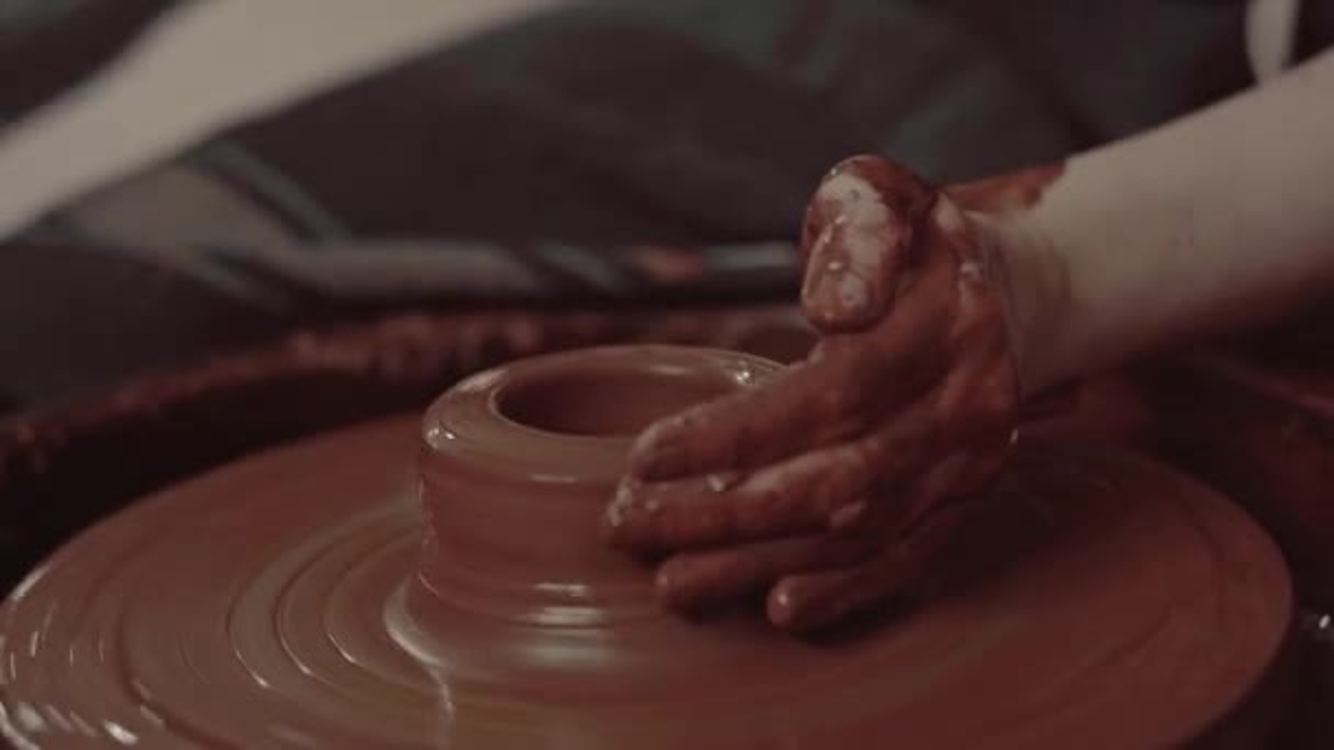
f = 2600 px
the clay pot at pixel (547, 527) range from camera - 27 inches
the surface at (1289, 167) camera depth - 32 inches
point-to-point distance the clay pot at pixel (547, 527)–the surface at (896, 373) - 4 inches
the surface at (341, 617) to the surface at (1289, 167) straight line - 13 inches
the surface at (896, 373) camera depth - 27 inches
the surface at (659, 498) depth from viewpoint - 26 inches
